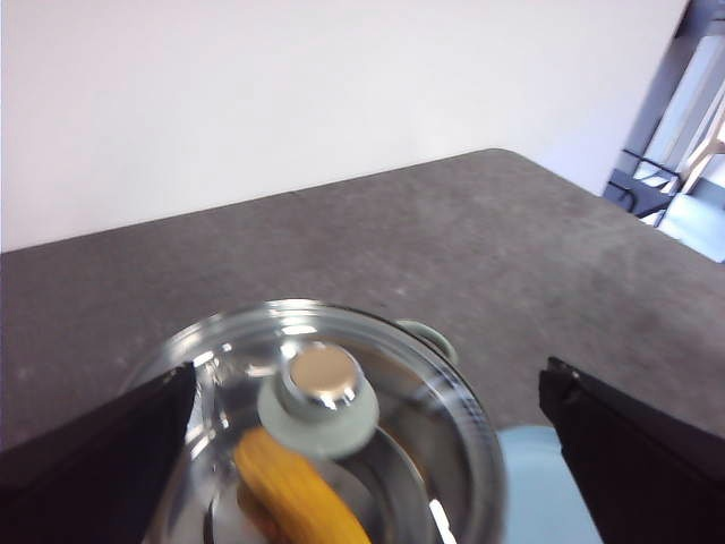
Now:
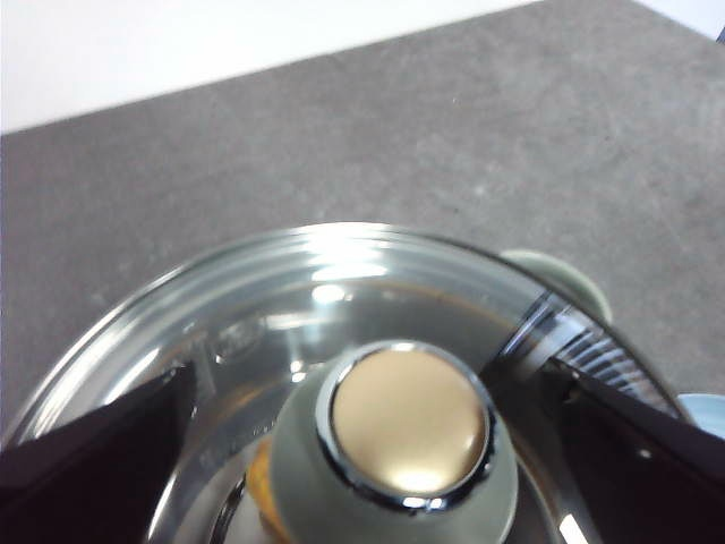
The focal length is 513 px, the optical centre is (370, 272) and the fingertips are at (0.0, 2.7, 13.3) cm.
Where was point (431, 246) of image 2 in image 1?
[351, 315]
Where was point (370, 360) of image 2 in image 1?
[308, 353]
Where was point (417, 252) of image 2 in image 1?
[343, 318]
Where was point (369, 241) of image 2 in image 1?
[314, 312]
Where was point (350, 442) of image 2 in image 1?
[299, 382]
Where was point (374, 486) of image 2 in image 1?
[309, 397]
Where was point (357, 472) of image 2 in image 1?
[302, 392]
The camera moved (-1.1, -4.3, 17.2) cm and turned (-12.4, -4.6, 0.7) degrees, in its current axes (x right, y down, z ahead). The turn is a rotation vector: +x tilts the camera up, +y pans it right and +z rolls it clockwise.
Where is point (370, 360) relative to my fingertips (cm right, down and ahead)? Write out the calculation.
In image 1: (308, 353)
Lens distortion: small
Without the rotation = (308, 353) rotated by (12.4, 4.6, -0.7) degrees = (350, 242)
Disparity in y = 242 - 360 = -118 px
Pixels from centre = 242 - 272 = -30 px
Depth = (focal length · move down - pixels from centre · move ahead) / disparity = (513 · (-4.3) - (-30) · 17.2) / (-118) = (-2205.9 - (-516)) / (-118) = -1689.9 / (-118) = 14.3 cm
Right of the camera = (x - centre x) · depth / focal length = (370 - 370) · 14.3 / 513 = 0.0 cm
Down from the camera = (y - centre y) · depth / focal length = (360 - 272) · 14.3 / 513 = 2.5 cm
From the fingertips = (right, down, depth) - fingertips = (0.0, 2.5, 14.3) - (0.0, 2.7, 13.3) = (0.0, -0.2, 1.0) cm
If I closed now, would that point be between the fingertips? maybe
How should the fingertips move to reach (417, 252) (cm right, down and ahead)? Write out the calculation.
In image 1: (343, 318)
Lens distortion: small
Without the rotation = (343, 318) rotated by (12.4, 4.6, -0.7) degrees = (384, 207)
Disparity in y = 207 - 252 = -45 px
Pixels from centre = 207 - 272 = -65 px
Depth = (focal length · move down - pixels from centre · move ahead) / disparity = (513 · (-4.3) - (-65) · 17.2) / (-45) = (-2205.9 - (-1118)) / (-45) = -1087.9 / (-45) = 24.2 cm
Right of the camera = (x - centre x) · depth / focal length = (417 - 370) · 24.2 / 513 = 2.2 cm
Down from the camera = (y - centre y) · depth / focal length = (252 - 272) · 24.2 / 513 = -0.9 cm
From the fingertips = (right, down, depth) - fingertips = (2.2, -0.9, 24.2) - (0.0, 2.7, 13.3) = (2.2, -3.6, 10.9) cm
If I closed now, would that point be between the fingertips? no
